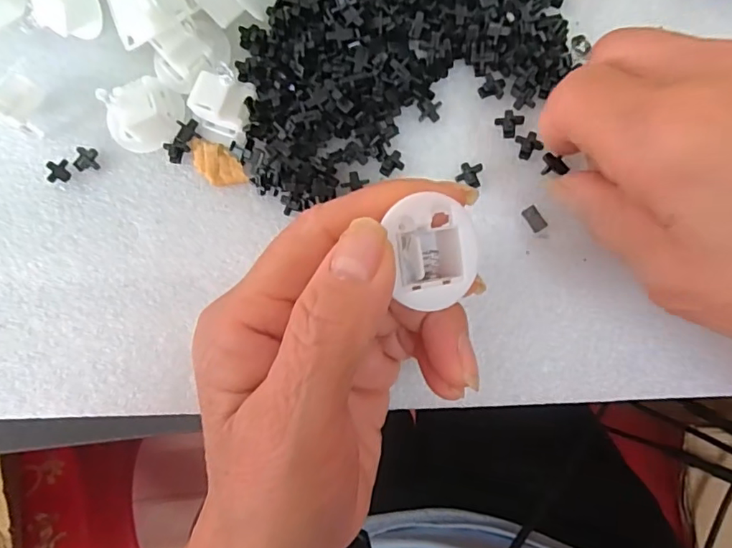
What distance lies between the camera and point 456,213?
0.497ft

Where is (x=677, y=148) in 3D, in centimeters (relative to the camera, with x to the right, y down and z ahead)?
(7.1, -2.9, 12.0)

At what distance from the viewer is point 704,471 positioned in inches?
16.96

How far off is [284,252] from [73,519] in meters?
0.557

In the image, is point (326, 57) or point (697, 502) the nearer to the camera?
point (326, 57)

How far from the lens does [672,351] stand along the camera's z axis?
0.190 metres

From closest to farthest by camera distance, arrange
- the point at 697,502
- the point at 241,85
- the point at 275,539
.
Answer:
the point at 275,539, the point at 241,85, the point at 697,502

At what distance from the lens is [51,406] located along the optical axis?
212 mm

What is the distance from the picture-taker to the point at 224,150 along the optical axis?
8.49 inches

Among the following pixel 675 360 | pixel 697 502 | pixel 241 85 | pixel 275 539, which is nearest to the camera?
pixel 275 539

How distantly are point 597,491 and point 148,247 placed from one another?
0.315 m

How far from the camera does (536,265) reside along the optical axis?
0.201 m

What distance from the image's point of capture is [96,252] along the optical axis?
0.721ft

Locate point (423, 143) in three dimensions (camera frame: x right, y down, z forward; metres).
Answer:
(0.023, -0.052, 0.212)

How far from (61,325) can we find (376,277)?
0.155 m

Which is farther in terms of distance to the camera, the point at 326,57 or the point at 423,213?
the point at 326,57

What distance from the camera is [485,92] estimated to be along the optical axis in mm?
209

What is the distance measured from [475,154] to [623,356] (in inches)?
3.73

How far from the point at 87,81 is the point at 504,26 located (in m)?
0.177

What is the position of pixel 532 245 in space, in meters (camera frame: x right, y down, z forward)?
(0.064, -0.011, 0.202)

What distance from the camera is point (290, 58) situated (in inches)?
8.38

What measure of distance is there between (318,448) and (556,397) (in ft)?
0.342
